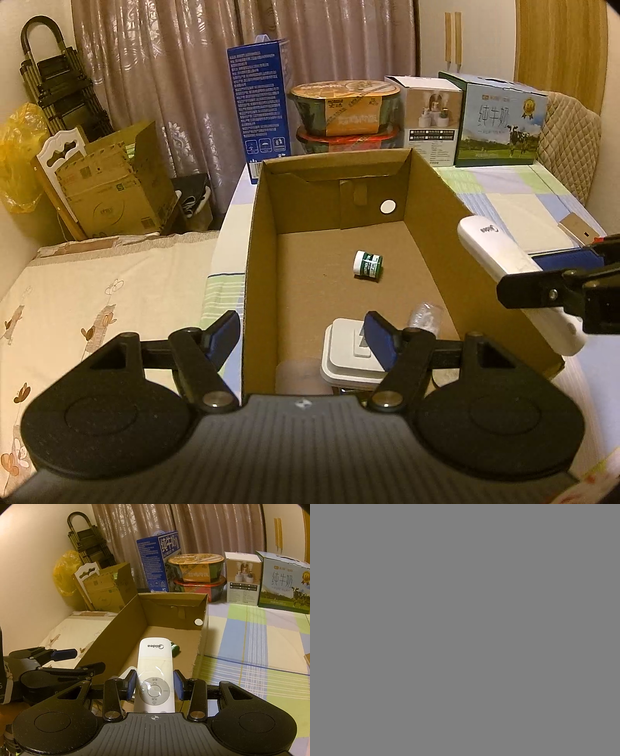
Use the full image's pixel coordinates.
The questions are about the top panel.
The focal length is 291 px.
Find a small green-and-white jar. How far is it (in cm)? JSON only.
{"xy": [368, 264], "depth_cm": 35.2}
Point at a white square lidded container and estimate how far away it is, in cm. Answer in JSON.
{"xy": [351, 355], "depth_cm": 23.0}
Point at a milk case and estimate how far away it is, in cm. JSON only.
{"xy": [500, 120], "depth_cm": 49.2}
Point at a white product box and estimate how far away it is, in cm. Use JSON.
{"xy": [430, 116], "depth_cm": 49.9}
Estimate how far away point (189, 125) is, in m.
1.457
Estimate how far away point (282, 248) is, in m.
0.425
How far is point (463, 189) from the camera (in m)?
0.507
